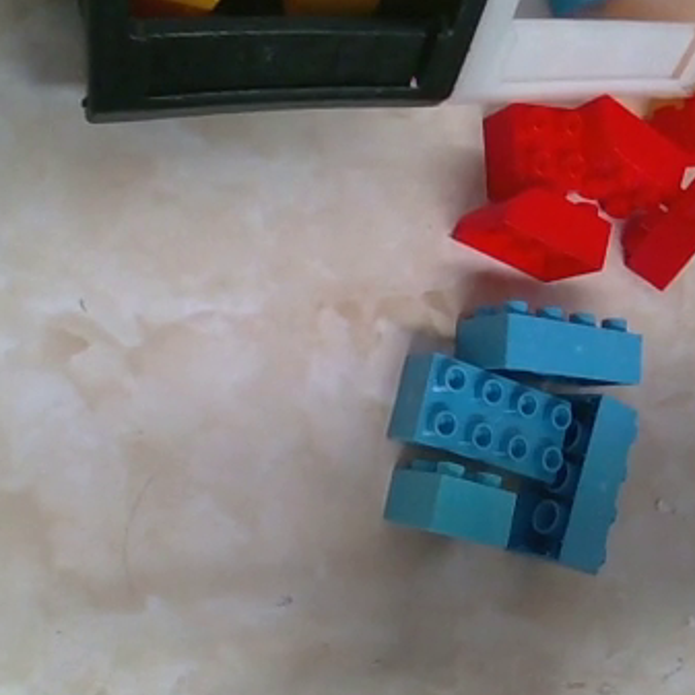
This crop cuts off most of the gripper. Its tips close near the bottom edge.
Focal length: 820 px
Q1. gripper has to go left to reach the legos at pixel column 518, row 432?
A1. no

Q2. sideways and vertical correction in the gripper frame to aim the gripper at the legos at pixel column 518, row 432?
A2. 2.6 inches right, 2.8 inches down

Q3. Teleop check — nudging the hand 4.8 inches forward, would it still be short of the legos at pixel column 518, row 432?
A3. yes

